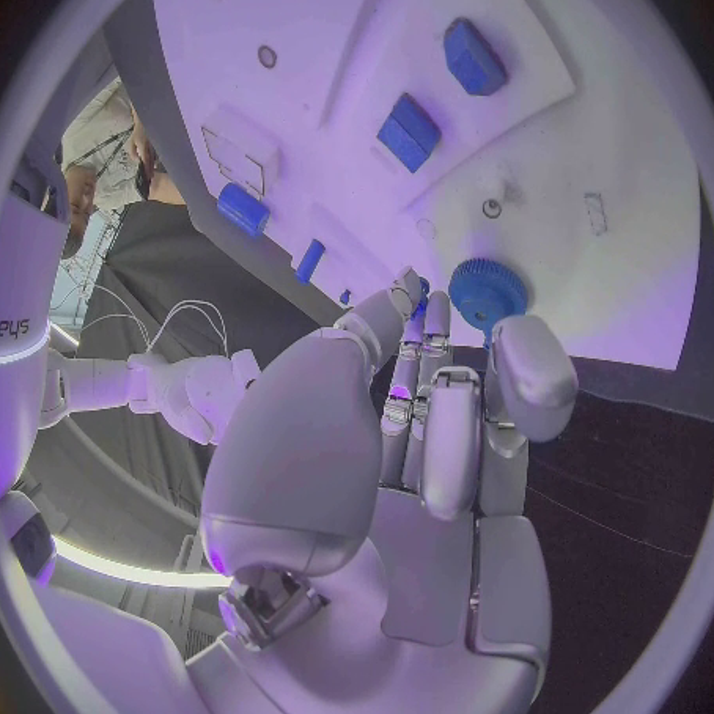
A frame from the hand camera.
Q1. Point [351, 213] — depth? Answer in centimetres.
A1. about 16.4 centimeters

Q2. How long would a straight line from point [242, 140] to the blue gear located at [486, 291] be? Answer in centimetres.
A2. about 20.5 centimeters

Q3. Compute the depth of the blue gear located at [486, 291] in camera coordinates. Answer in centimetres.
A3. about 12.9 centimeters

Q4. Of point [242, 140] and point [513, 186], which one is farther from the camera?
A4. point [242, 140]

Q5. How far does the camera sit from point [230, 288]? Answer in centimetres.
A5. about 101.7 centimeters

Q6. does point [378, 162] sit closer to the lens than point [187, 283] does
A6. yes

